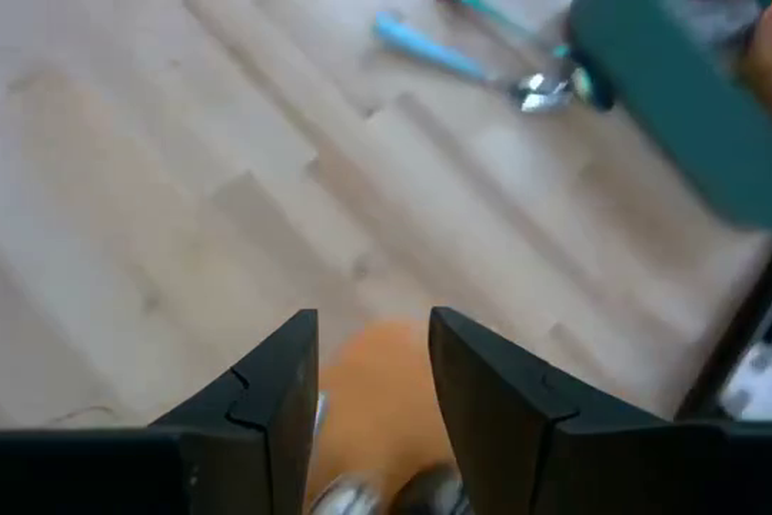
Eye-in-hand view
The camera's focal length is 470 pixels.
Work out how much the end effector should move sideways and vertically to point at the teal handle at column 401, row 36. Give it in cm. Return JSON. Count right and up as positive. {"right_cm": 3.3, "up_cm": 8.5}
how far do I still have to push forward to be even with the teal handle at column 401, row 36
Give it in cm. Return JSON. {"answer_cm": 26.6}
